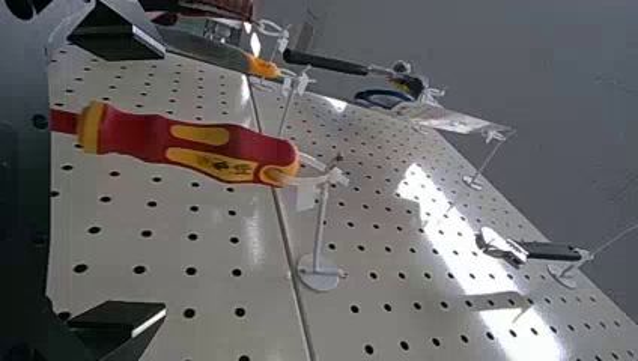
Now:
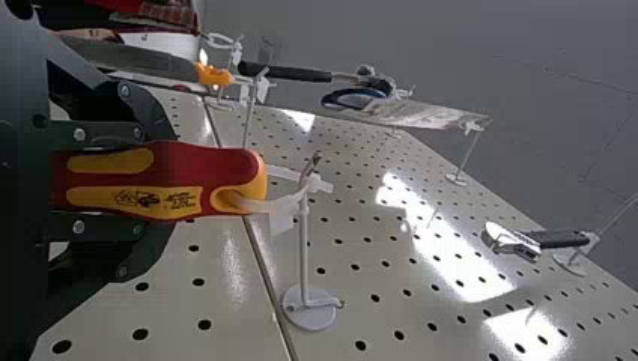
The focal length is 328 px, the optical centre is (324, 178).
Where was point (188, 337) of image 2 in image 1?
[224, 280]
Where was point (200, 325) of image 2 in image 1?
[233, 272]
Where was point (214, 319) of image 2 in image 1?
[244, 270]
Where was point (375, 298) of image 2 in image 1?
[373, 275]
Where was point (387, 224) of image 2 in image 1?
[396, 216]
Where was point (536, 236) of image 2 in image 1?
[527, 246]
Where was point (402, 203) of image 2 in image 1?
[414, 199]
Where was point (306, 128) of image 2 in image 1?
[337, 116]
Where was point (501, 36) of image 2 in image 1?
[555, 38]
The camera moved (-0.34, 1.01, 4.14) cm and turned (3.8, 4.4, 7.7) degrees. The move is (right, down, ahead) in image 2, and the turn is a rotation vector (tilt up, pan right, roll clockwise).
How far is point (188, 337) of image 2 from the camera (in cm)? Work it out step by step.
In image 1: (224, 280)
Lens distortion: small
Without the rotation = (224, 280) rotated by (-3.8, -4.4, -7.7) degrees = (210, 322)
Shift in x = 210 − 188 = 22 px
Pixels from centre = 210 − 324 = -114 px
Depth = (focal length × move right − pixels from centre × move ahead) / shift = (328 × (-0.34) − (-114) × 4.14) / 22 = (-111.52 − (-471.96)) / 22 = 360.44 / 22 = 16.4 cm
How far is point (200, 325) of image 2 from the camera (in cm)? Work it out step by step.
In image 1: (233, 272)
Lens distortion: small
Without the rotation = (233, 272) rotated by (-3.8, -4.4, -7.7) degrees = (219, 312)
Shift in x = 219 − 200 = 19 px
Pixels from centre = 219 − 324 = -105 px
Depth = (focal length × move right − pixels from centre × move ahead) / shift = (328 × (-0.34) − (-105) × 4.14) / 19 = (-111.52 − (-434.7)) / 19 = 323.18 / 19 = 17.0 cm
